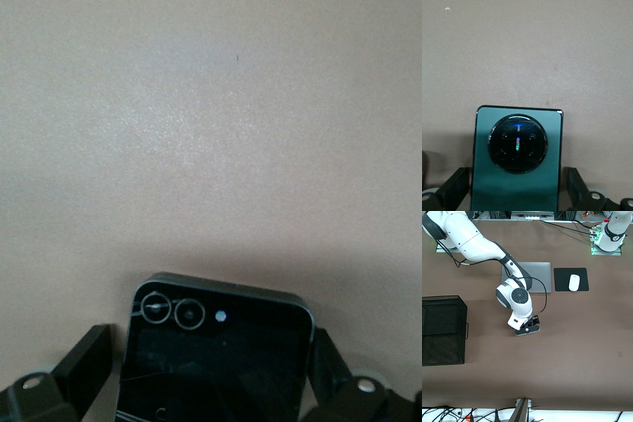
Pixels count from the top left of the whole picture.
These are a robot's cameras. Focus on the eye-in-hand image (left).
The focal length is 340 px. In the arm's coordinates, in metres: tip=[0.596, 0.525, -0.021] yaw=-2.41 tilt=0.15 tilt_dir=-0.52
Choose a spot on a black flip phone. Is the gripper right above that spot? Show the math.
Black flip phone: pixel (215, 356)
Where the gripper would land: (212, 336)
Error right in the picture ≈ 0.005 m
Error up in the picture ≈ 0.004 m
Picture right, in the arm's axes = (cos(yaw), sin(yaw)) = (cos(-2.41), sin(-2.41)) = (-0.744, -0.668)
Picture up, in the arm's axes = (-sin(yaw), cos(yaw)) = (0.668, -0.744)
Move = error right × picture right + error up × picture up = 0.005 × (-0.744, -0.668) + 0.004 × (0.668, -0.744) = (-0.001, -0.006) m
New position = tip + move = (0.596, 0.525) + (-0.001, -0.006) = (0.595, 0.519) m
Distance to move = √((-0.001)² + (-0.006)²) = 0.006 m
Lined up (within 0.02 m)? 0.006 < 0.02, so yes
